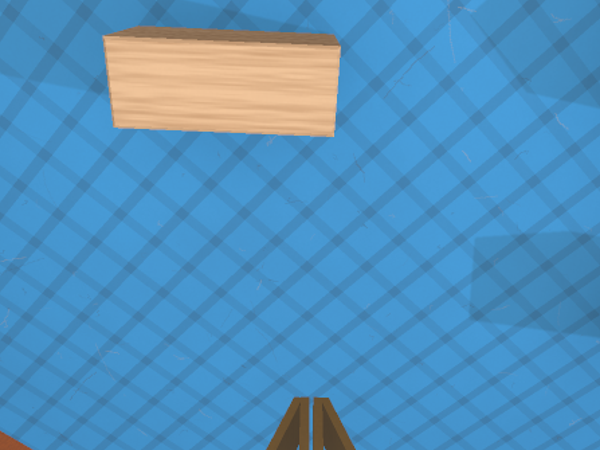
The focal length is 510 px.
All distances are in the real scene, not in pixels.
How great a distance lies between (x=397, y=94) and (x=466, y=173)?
0.04 m

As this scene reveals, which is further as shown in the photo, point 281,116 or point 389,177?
point 389,177

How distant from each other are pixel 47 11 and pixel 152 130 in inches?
1.79

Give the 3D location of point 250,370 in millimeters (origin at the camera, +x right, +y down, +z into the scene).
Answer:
(-21, 60, 212)

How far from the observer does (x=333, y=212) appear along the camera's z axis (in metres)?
0.18

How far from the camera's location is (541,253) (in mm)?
188

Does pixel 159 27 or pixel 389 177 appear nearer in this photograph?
pixel 159 27

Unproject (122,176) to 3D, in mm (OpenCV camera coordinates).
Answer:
(-61, -17, 176)

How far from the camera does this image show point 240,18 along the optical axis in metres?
0.15

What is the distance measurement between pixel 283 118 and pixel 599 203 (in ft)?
0.39

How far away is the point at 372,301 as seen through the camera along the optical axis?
197 millimetres

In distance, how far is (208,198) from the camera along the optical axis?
179 mm

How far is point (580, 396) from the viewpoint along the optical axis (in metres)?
0.22

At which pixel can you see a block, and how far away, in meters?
[223, 81], 0.130 meters

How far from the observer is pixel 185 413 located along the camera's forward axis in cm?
22.3

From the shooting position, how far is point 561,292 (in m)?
0.20
